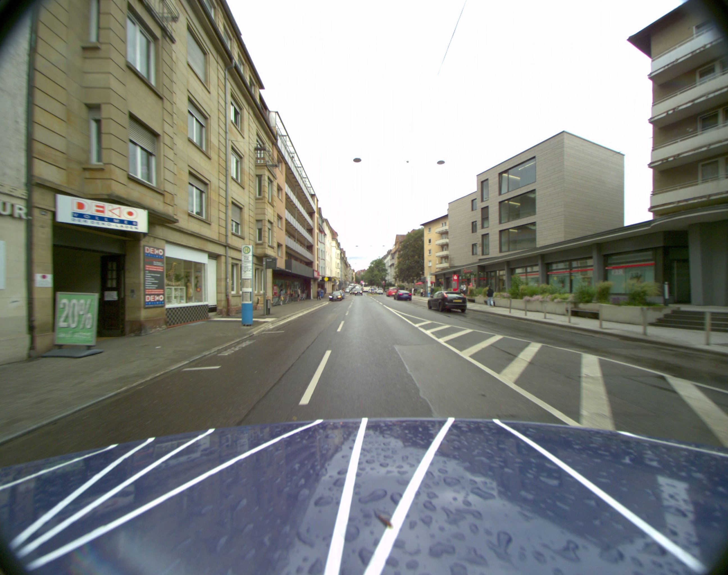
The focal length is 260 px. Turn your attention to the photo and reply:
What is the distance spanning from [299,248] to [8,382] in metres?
27.1

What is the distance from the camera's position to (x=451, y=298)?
1638cm

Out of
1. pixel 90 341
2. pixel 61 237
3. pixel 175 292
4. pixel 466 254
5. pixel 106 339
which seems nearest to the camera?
pixel 90 341

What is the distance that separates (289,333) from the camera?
10.3 metres

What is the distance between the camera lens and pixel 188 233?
10.9m

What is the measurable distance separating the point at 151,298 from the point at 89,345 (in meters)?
3.19

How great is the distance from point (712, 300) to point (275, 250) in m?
24.8

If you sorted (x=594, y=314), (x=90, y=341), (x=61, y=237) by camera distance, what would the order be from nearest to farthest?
(x=90, y=341) → (x=61, y=237) → (x=594, y=314)

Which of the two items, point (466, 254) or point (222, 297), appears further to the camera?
point (466, 254)

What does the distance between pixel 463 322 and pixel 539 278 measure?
1575 cm

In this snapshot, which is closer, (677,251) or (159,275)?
(159,275)

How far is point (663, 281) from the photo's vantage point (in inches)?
534

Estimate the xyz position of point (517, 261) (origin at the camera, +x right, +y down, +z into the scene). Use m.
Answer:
(15.26, -2.87, 25.65)

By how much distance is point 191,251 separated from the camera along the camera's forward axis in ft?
37.5

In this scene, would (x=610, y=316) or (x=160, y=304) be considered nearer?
(x=160, y=304)

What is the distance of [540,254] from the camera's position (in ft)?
71.4

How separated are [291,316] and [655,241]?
20491mm

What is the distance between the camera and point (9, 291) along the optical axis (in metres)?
5.43

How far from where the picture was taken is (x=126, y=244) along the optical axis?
8.55 metres

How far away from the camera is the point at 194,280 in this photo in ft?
40.9

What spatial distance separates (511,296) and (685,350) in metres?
14.8

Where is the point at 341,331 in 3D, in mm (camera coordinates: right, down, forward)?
(-962, 1616, 10157)

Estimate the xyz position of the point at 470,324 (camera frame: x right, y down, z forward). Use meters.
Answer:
(4.88, 1.59, 11.88)
